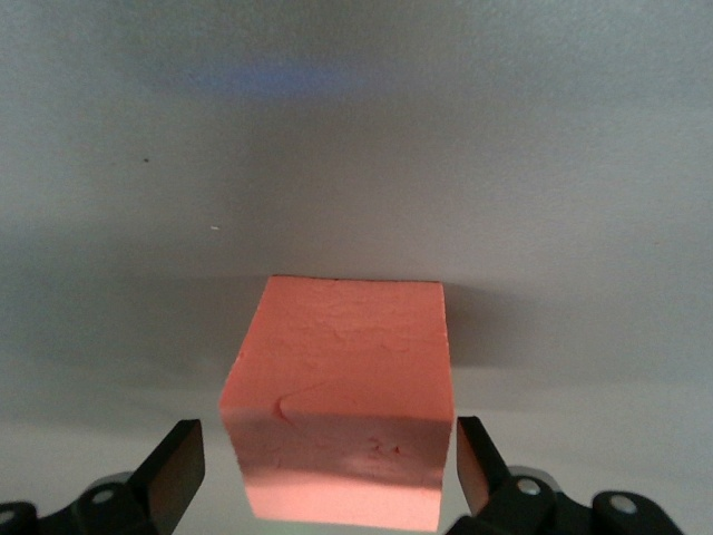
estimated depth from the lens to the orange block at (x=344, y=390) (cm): 12
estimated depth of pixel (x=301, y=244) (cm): 15
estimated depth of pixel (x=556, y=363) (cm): 17
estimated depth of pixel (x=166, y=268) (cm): 16
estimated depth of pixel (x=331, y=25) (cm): 11
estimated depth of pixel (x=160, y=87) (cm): 12
